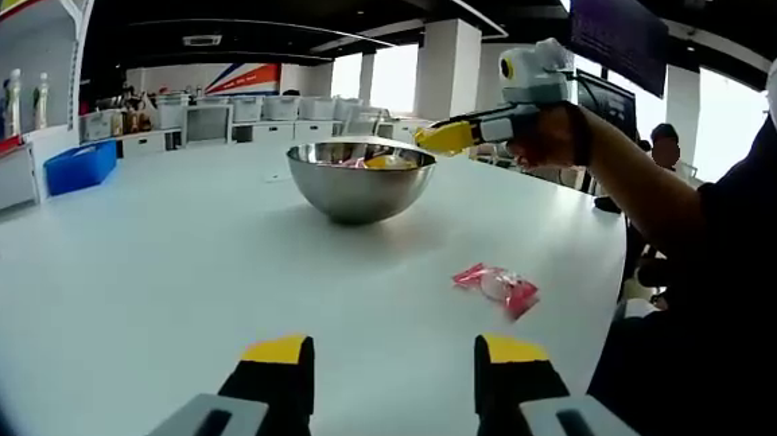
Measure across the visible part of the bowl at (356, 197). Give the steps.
True size ~ 15.5 cm
Opposite edges: (298, 185), (430, 177)
Size in the image = sqrt((430 - 298)**2 + (185 - 177)**2) = 132 px
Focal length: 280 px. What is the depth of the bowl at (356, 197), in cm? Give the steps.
Depth = focal length * true size / size in the image = 280 * 15.5 / 132 = 32.9 cm
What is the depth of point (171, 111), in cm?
160.0
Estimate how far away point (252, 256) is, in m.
0.267
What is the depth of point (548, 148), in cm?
29.0
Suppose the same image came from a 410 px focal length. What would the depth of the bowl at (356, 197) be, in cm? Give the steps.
Depth = focal length * true size / size in the image = 410 * 15.5 / 132 = 48.1 cm
